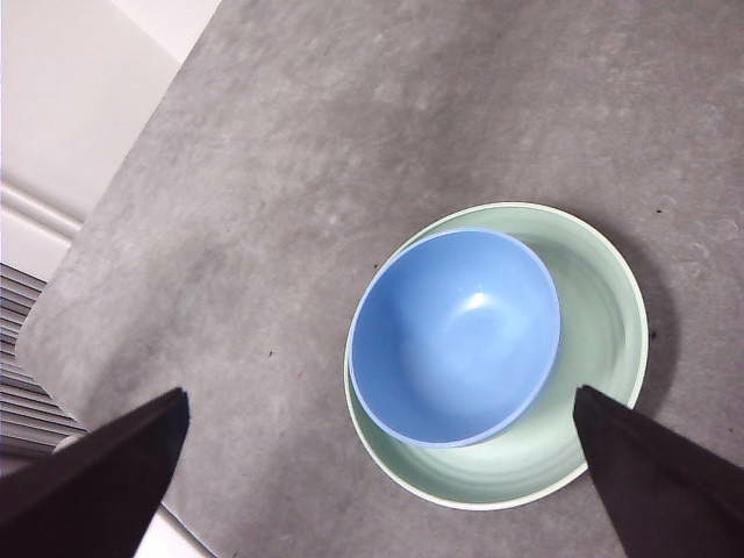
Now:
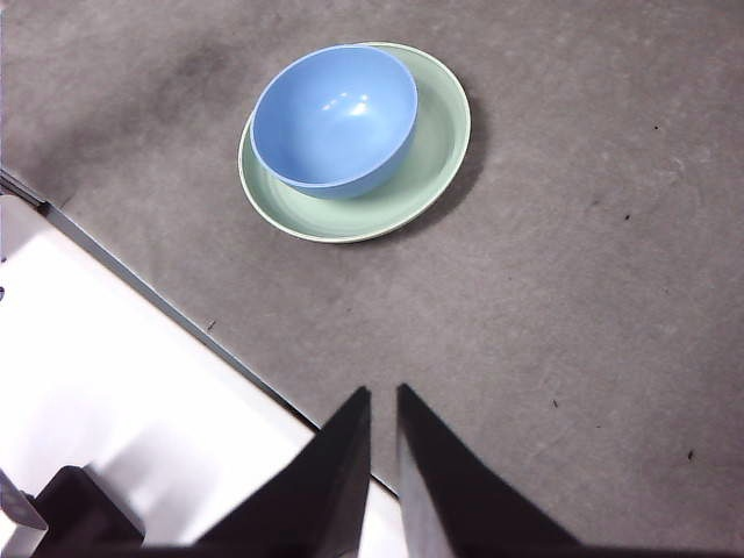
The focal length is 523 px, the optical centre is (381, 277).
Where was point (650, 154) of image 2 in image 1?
[662, 244]
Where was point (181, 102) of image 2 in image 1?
[192, 311]
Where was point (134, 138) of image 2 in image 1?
[157, 358]
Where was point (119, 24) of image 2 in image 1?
[140, 249]
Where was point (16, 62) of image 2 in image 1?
[69, 306]
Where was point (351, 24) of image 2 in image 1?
[323, 189]
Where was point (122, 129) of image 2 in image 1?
[148, 351]
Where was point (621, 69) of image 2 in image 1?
[600, 151]
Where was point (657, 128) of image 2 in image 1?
[662, 209]
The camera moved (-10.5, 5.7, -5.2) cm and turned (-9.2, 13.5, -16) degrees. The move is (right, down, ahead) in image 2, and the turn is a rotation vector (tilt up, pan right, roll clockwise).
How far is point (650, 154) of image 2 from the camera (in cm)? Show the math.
Match in image 1: (662, 244)
Lens distortion: small
Corrected for the turn = (662, 244) rotated by (9.2, -13.5, 16) degrees = (532, 223)
Disparity in x = 532 - 650 = -118 px
Pixels from centre = 532 - 381 = 151 px
Depth = (focal length * move right - pixels from centre * move ahead) / disparity = (523 * (-10.5) - 151 * (-5.2)) / (-118) = (-5491.5 - (-785.2)) / (-118) = -4706.3 / (-118) = 39.9 cm
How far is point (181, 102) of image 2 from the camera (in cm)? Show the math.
Match in image 1: (192, 311)
Lens distortion: small
Corrected for the turn = (192, 311) rotated by (9.2, -13.5, 16) degrees = (45, 147)
Disparity in x = 45 - 181 = -136 px
Pixels from centre = 45 - 381 = -336 px
Depth = (focal length * move right - pixels from centre * move ahead) / disparity = (523 * (-10.5) - (-336) * (-5.2)) / (-136) = (-5491.5 - 1747.2) / (-136) = -7238.7 / (-136) = 53.2 cm
